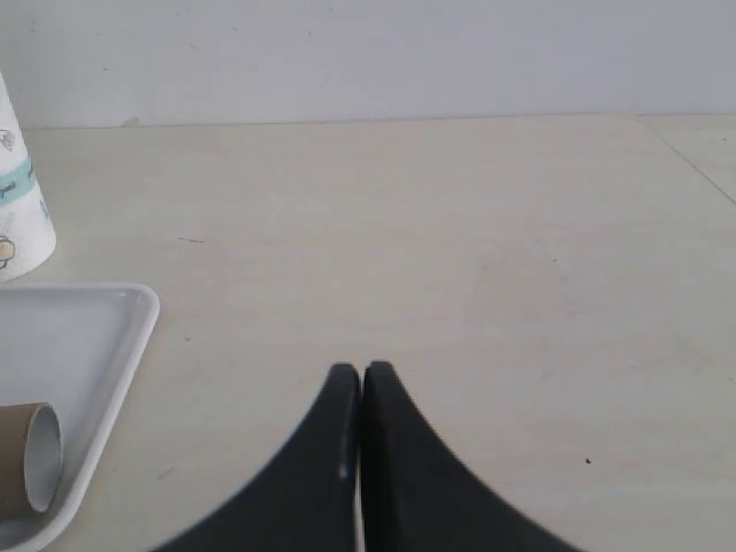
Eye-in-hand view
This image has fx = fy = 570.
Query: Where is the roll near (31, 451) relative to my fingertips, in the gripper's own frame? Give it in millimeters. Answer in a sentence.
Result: Measured from the fingertips in the tool frame, the roll near (31, 451) lies 151 mm to the left, 104 mm down and 113 mm forward.
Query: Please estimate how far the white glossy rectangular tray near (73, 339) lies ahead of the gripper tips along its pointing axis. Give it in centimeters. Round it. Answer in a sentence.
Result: The approach-axis offset between the TCP and the white glossy rectangular tray near (73, 339) is 22 cm.
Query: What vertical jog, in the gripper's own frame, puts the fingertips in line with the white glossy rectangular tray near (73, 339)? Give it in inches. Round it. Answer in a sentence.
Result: The up/down move of the end effector in its own frame that lines it up with the white glossy rectangular tray near (73, 339) is 4 in down.
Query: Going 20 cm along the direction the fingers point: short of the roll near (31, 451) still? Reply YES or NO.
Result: NO
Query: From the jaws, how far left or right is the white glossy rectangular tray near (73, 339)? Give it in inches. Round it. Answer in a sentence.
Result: With respect to the gripper tips, the lateral displacement of the white glossy rectangular tray near (73, 339) is 7 in to the left.
